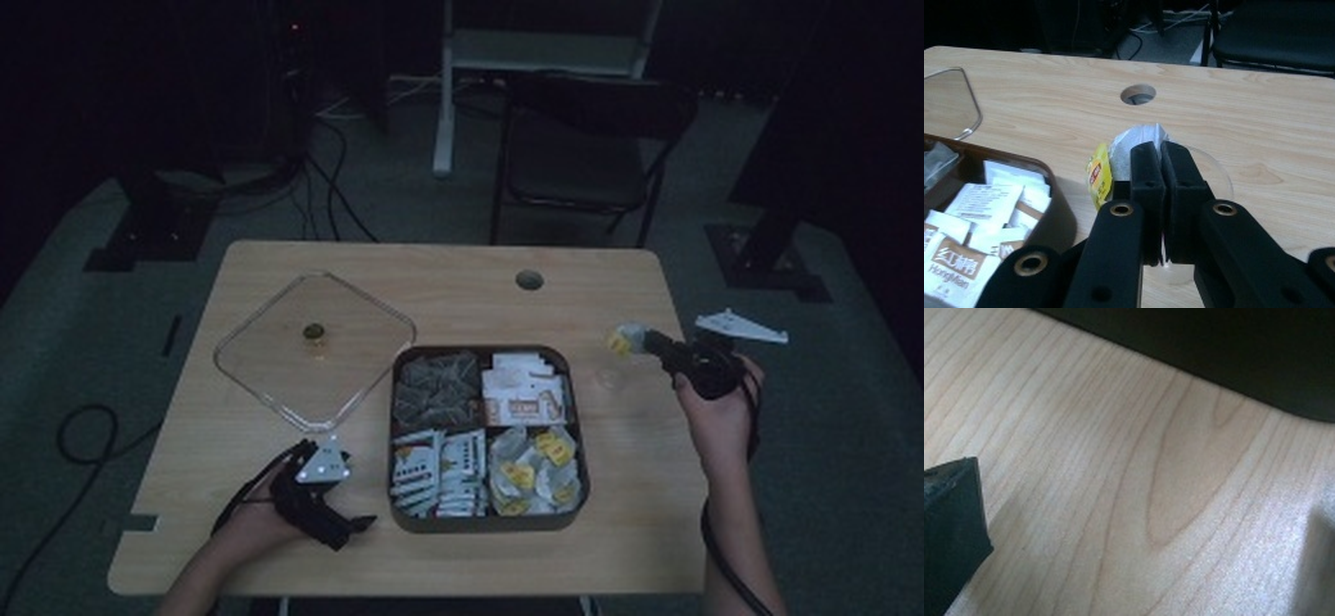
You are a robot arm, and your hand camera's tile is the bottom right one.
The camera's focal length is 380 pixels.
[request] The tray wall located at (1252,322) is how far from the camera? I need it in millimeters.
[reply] Approximately 89 millimeters
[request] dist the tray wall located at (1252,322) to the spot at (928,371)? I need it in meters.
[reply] Approximately 0.096 meters
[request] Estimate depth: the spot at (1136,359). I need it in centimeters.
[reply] Approximately 11.9 centimeters
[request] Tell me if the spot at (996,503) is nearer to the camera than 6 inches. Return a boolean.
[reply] True
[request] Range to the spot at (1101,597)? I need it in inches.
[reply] Approximately 3.5 inches
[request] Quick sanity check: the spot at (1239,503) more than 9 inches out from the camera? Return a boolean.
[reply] False
